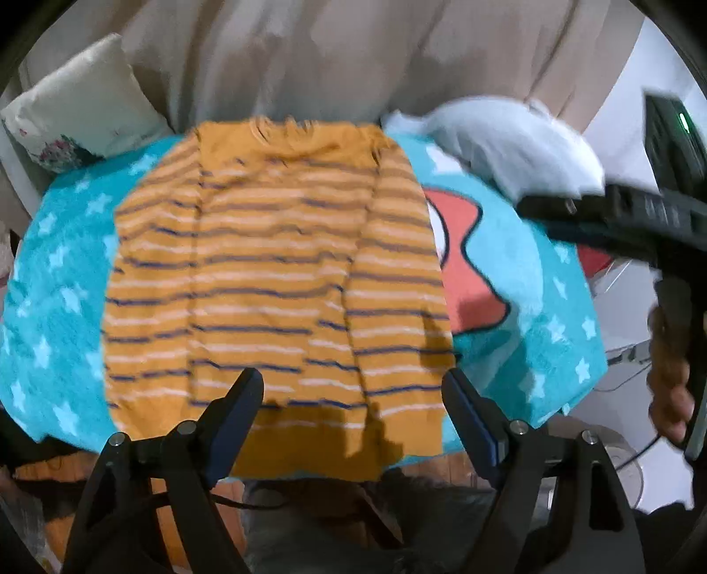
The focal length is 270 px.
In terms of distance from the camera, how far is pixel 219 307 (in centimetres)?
26.0

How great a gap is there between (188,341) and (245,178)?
22.7 cm

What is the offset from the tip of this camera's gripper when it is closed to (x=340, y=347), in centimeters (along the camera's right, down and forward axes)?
(-1.0, 1.4, 13.8)

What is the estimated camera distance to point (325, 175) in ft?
1.157

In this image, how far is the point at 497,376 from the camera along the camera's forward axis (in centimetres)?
29.7

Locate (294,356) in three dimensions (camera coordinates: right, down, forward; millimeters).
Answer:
(-55, 57, 259)

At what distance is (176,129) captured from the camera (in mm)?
381

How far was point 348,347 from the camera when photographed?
0.269 meters

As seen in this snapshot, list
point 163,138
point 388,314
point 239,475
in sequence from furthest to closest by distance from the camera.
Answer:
point 163,138 > point 388,314 > point 239,475

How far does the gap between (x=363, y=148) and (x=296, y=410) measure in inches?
14.65

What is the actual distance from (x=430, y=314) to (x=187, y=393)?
0.269 meters

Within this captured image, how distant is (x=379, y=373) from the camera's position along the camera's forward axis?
0.839 feet

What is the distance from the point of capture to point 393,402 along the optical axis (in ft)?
0.814

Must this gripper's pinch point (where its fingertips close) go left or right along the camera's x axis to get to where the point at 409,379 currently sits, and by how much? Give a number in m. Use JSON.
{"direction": "right", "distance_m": 0.058}

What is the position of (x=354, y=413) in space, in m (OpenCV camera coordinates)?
(0.003, 0.110, 0.244)

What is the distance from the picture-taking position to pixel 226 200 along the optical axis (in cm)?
31.1

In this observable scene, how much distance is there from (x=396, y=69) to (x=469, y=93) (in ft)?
0.536

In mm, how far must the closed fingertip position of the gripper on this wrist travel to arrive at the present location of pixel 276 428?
147

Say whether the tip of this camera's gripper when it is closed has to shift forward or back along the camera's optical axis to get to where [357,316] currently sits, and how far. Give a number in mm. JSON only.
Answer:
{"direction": "forward", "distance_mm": 146}

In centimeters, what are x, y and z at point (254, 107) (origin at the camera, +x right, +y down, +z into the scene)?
(-18.2, -35.7, 39.3)

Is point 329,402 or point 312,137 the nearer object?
point 329,402

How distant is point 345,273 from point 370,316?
0.056 metres

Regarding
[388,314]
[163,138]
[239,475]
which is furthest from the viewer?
[163,138]

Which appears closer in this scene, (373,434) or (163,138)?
(373,434)

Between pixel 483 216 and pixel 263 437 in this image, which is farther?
pixel 483 216

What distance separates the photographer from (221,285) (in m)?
0.270

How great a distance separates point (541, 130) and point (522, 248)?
8.83 inches
